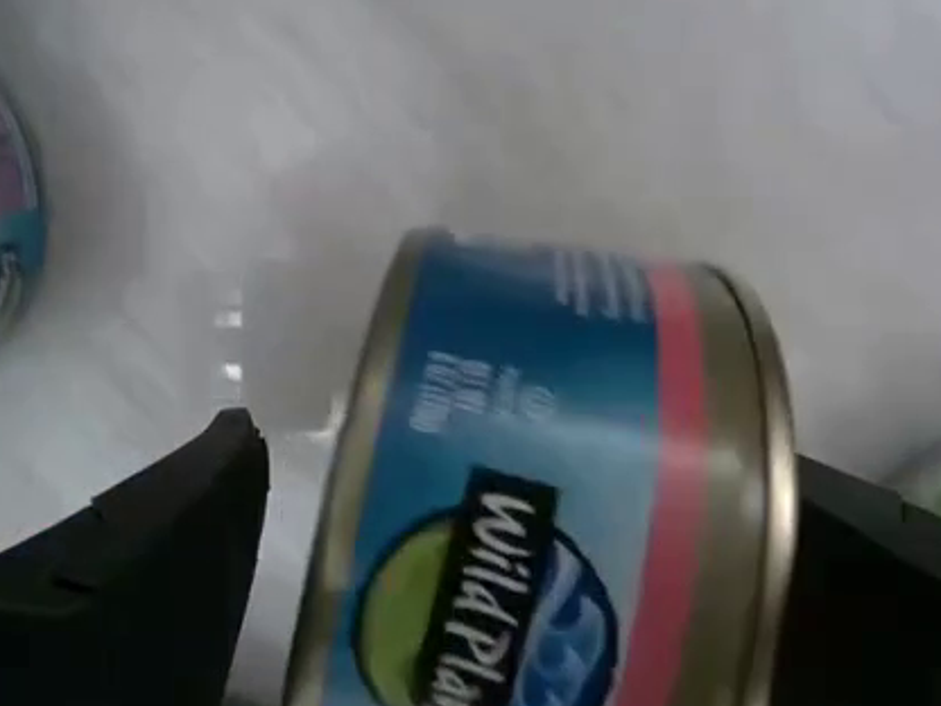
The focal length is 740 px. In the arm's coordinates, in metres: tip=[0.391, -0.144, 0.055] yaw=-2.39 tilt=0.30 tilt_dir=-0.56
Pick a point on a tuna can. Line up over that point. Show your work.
Tuna can: pixel (555, 553)
Going straight down, the gripper lands at: (465, 448)
Error right in the image ~ 0.008 m
Error up in the image ~ 0.000 m
Image right, in the arm's axes = (cos(yaw), sin(yaw)) = (cos(-2.39), sin(-2.39)) = (-0.731, -0.683)
Image up, in the arm's axes = (-sin(yaw), cos(yaw)) = (0.683, -0.731)
Move = error right * image right + error up * image up = 0.008 * (-0.731, -0.683) + 0.000 * (0.683, -0.731) = (-0.006, -0.005) m
New position = tip + move = (0.391, -0.144) + (-0.006, -0.005) = (0.385, -0.149) m
Length of the move = sqrt((-0.006)**2 + (-0.005)**2) = 0.008 m
Lined up before the move (within 0.02 m)? 0.008 < 0.02, so yes
